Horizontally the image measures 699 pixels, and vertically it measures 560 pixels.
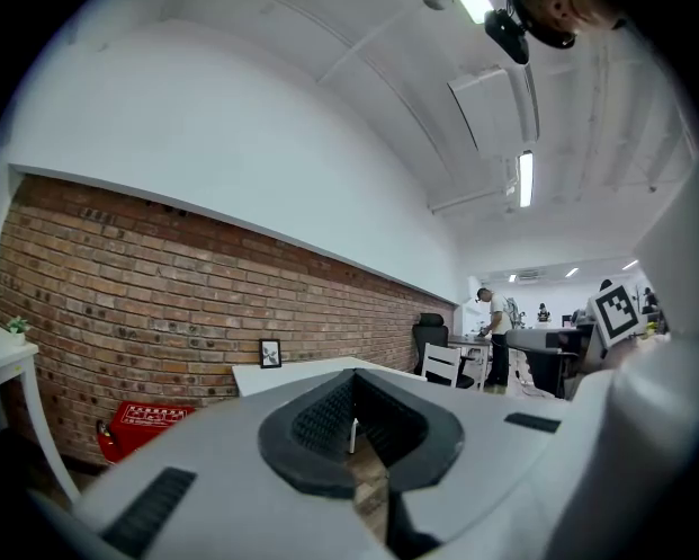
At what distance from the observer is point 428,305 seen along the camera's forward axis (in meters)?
2.31

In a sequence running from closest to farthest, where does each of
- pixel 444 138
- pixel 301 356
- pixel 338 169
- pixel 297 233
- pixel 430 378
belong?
pixel 297 233
pixel 301 356
pixel 338 169
pixel 430 378
pixel 444 138

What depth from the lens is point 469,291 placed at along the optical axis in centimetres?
332.7

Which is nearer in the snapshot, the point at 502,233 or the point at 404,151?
the point at 404,151

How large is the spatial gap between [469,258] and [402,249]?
282.1 centimetres

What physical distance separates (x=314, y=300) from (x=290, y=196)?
24.82 inches

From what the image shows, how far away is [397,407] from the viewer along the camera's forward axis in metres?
0.06

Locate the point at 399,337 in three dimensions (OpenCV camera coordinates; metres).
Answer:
(0.518, 0.602, 1.686)

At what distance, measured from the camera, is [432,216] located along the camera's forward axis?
2.52 m

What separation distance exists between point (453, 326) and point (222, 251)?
3951mm

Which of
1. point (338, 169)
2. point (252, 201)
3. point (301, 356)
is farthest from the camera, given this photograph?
point (338, 169)

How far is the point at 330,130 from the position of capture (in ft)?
3.62

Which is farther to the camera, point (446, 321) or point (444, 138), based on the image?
point (446, 321)

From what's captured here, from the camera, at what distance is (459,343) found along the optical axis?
7.050ft

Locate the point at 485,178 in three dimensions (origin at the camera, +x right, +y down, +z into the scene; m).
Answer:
(2.227, -1.663, 2.090)

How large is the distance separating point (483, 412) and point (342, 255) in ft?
3.46

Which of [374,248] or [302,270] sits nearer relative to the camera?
[302,270]

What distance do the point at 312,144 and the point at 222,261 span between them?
0.95 m

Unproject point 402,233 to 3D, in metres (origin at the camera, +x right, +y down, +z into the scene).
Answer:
(0.545, -0.477, 1.672)

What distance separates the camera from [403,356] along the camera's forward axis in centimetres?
171.2

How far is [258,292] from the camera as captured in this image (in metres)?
0.82

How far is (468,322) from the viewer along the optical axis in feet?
11.82

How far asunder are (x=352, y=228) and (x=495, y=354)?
111.03 inches
